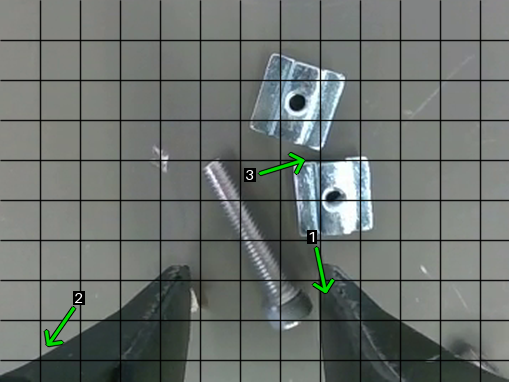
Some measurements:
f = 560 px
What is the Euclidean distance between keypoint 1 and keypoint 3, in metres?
0.036 meters or so.
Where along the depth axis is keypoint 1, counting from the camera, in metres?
It's 0.131 meters away.
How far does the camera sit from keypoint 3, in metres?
The camera is 0.148 meters from keypoint 3.
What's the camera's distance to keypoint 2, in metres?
Around 0.162 meters.
